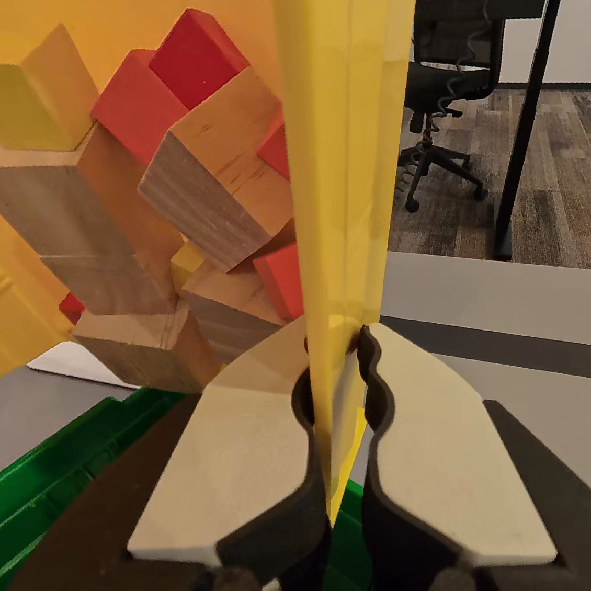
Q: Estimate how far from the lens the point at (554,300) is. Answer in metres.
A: About 0.45 metres
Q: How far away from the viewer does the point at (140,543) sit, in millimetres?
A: About 62 millimetres
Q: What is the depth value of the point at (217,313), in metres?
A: About 0.16 metres
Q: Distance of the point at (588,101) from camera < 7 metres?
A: Yes
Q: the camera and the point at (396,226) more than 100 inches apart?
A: No
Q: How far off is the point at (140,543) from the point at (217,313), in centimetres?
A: About 10 centimetres
